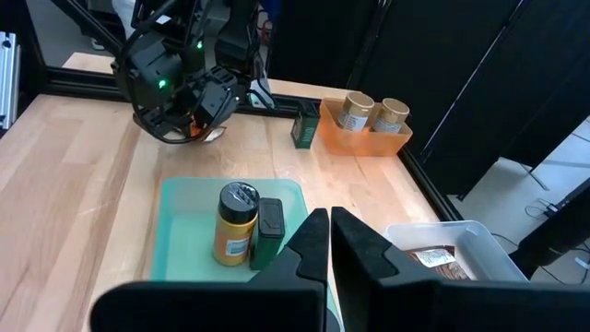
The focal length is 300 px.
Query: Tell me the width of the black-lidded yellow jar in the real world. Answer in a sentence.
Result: Measured across, the black-lidded yellow jar comes to 1.7 inches.
